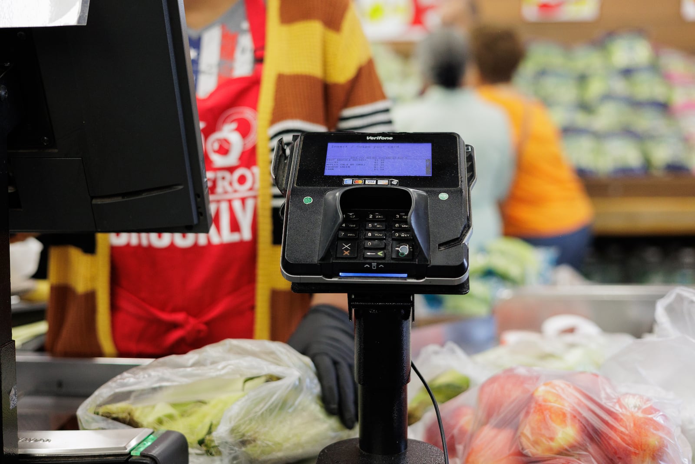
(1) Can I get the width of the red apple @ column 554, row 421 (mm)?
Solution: I'd put it at 76 millimeters.
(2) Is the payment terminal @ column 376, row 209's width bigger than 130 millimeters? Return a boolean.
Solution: true
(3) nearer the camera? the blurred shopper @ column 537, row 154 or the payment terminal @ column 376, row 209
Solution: It's the payment terminal.
